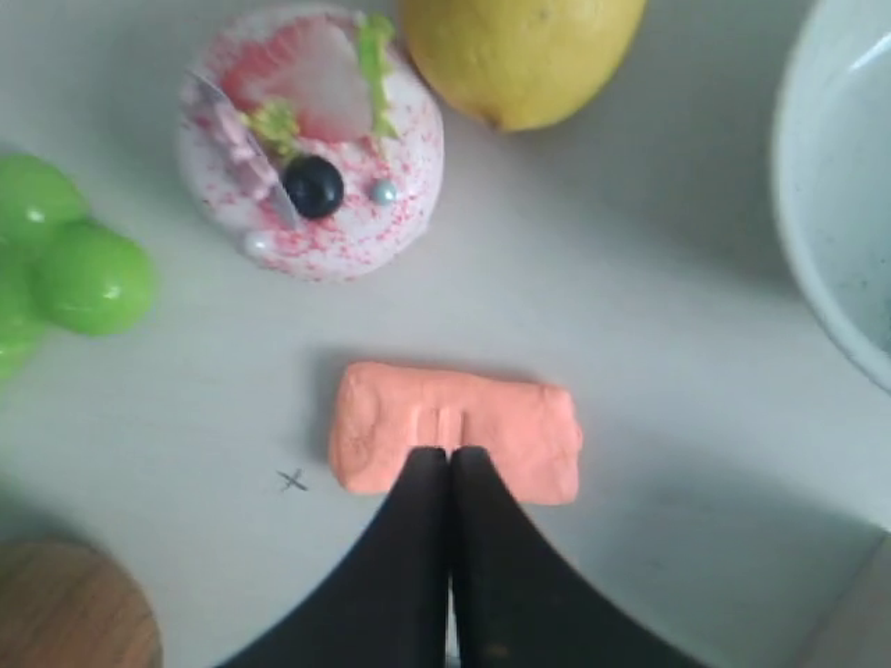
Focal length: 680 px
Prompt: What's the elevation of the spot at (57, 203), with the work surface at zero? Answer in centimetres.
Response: about 2.0 cm

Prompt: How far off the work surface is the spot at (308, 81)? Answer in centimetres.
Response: about 5.2 cm

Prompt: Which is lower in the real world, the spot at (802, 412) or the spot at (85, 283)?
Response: the spot at (802, 412)

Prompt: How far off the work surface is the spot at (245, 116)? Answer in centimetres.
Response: about 5.2 cm

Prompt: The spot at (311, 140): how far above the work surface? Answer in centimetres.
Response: about 4.6 cm

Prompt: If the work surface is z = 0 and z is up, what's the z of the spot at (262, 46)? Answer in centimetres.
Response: about 5.0 cm

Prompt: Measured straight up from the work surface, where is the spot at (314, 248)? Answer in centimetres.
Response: about 3.8 cm

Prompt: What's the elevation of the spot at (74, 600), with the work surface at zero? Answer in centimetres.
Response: about 4.0 cm

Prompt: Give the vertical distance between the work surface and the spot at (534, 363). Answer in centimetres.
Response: about 0.0 cm

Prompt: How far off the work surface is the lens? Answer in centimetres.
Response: about 21.3 cm

